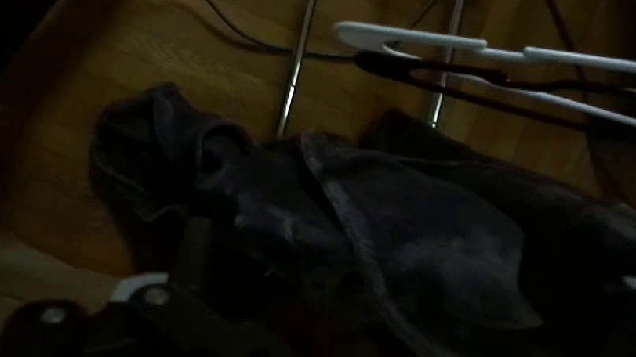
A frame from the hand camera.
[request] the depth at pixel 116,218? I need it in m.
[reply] 1.001 m
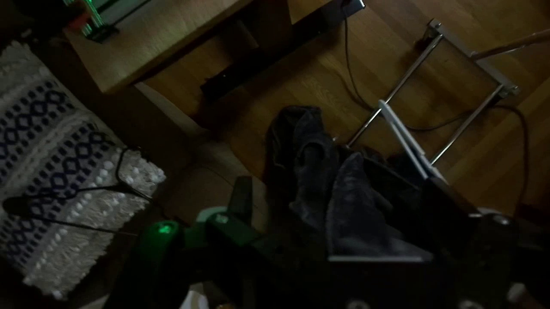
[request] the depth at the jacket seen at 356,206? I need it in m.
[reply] 0.564 m
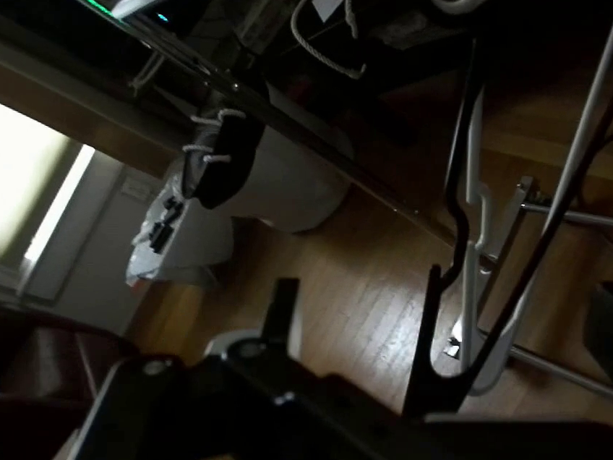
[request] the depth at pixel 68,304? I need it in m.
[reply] 2.440 m
